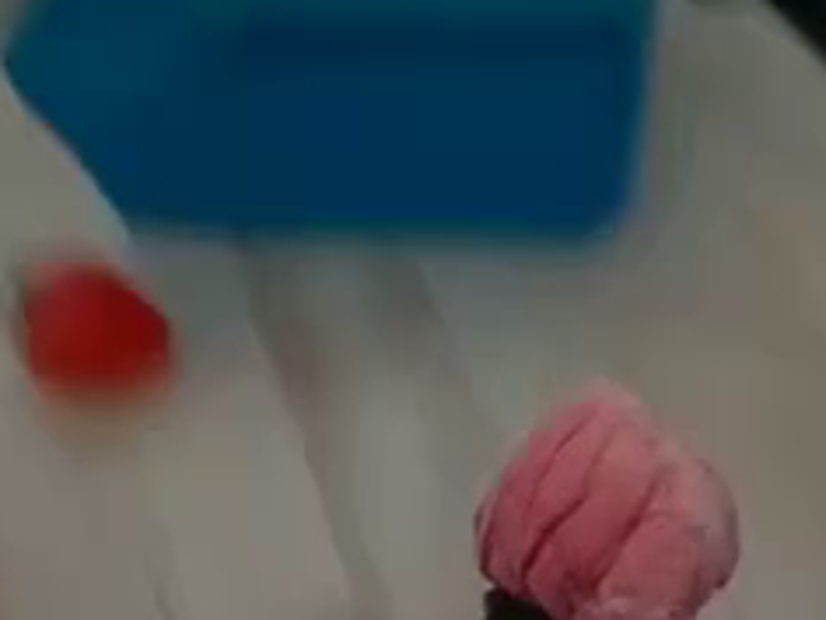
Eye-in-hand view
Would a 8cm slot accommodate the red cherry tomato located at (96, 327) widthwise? Yes.
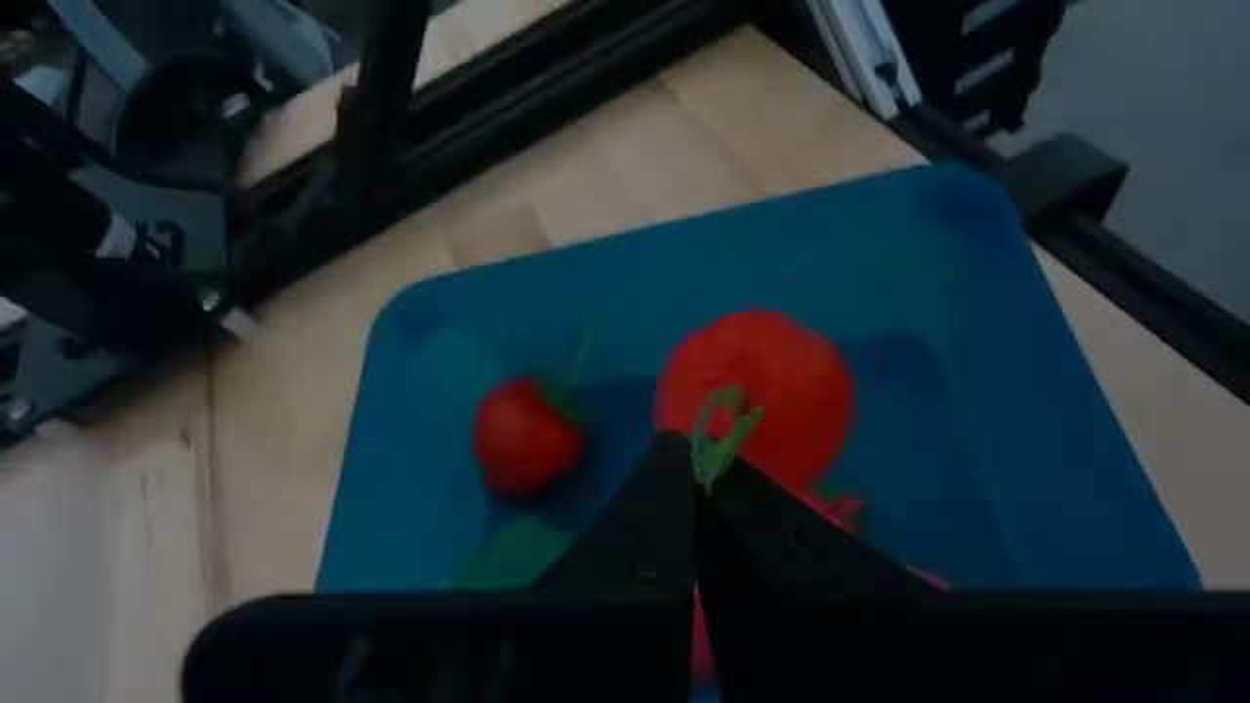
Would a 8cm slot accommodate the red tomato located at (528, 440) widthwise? Yes.
